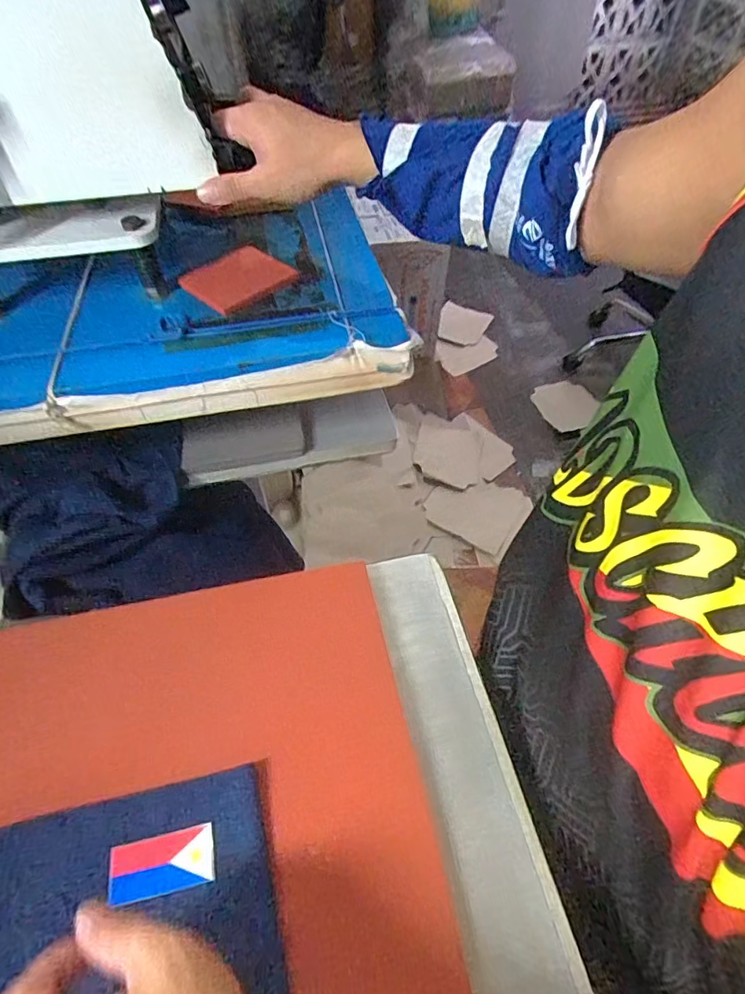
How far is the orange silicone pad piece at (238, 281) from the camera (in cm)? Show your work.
Endpoints: (178, 282), (299, 273)
Actual span ≈ 12.1 cm
Apparent span = sqrt((299 - 178)^2 + (282 - 273)^2) = 121 px
Focal length ≈ 520 px
Distance from the camera = focal length * actual span / apparent span = 520 * 12.1 / 121 = 52.0 cm
